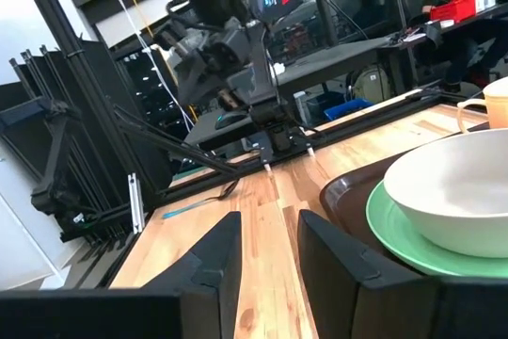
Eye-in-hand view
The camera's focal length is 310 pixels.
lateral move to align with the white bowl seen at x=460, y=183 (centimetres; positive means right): +25.3
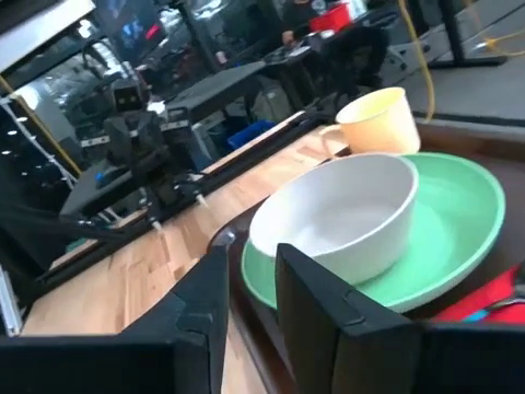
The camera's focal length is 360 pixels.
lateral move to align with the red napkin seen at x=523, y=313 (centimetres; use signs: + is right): +20.0
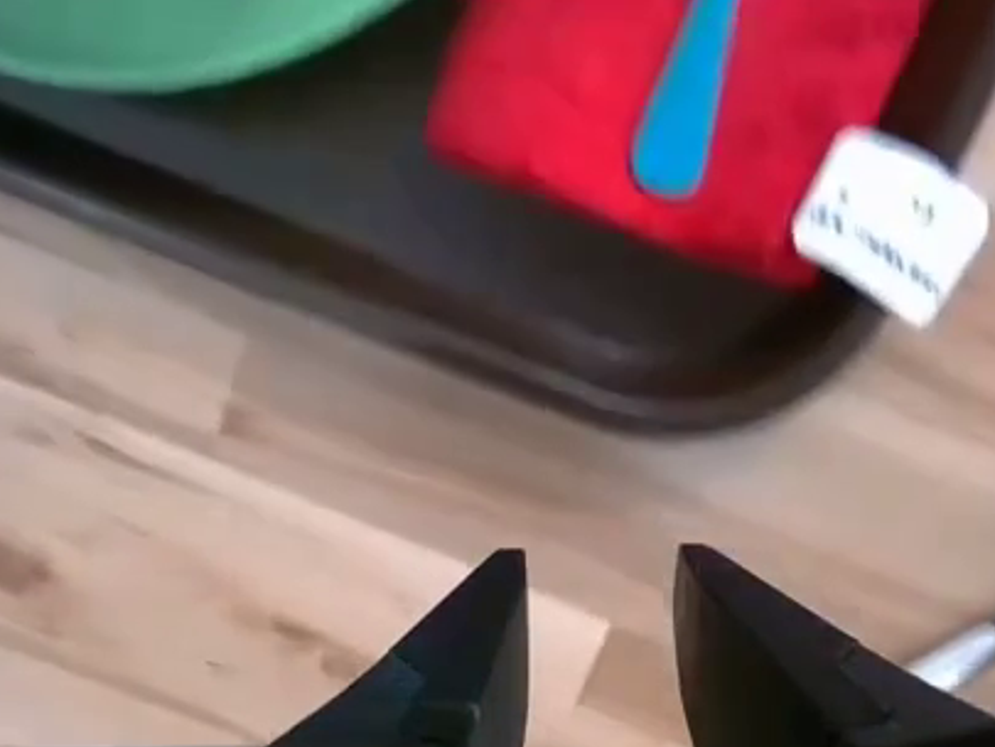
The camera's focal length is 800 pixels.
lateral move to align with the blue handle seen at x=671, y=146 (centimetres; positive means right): +3.1
